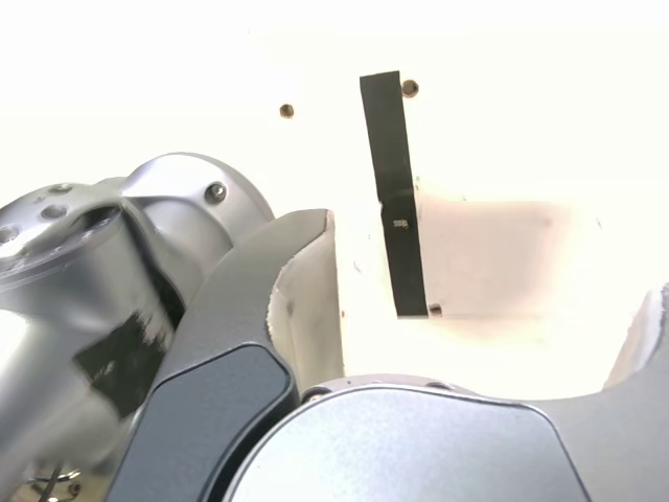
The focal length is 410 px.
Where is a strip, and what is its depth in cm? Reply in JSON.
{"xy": [394, 192], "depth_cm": 22.6}
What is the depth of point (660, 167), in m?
0.192
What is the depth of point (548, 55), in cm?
17.9
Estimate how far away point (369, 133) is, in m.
0.212
